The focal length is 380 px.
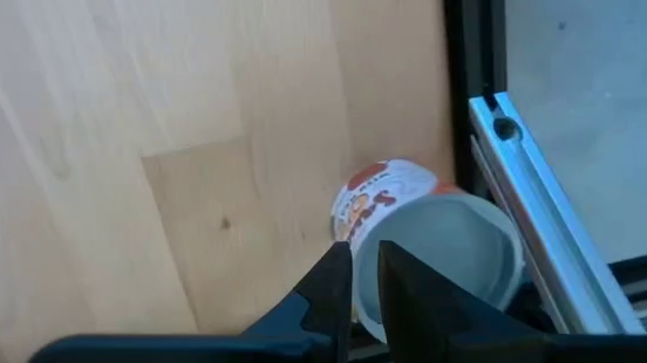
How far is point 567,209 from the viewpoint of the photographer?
148 millimetres

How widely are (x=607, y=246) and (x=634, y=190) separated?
0.03 metres

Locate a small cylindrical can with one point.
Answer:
(421, 248)

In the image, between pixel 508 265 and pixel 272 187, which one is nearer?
pixel 508 265

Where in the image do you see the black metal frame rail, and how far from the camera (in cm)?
(460,83), 17.5 cm

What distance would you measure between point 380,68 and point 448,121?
4.2 centimetres

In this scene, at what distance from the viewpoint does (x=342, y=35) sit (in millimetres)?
165

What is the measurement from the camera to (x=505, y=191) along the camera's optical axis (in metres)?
0.16

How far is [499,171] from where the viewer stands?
164mm

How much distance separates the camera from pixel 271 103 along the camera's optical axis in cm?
16.9

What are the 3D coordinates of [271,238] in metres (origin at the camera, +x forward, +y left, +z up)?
(0.186, 0.026, -0.028)

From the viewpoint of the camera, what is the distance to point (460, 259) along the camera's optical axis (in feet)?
0.47

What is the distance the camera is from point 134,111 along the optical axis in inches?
6.41

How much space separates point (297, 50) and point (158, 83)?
0.197 ft

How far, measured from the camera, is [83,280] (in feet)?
0.59

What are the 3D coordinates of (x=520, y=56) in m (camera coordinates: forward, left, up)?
(0.174, -0.090, 0.057)

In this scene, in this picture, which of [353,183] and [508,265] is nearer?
[508,265]

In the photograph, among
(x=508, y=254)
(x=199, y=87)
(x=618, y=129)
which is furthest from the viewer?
(x=618, y=129)

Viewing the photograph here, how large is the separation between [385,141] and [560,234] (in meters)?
0.08
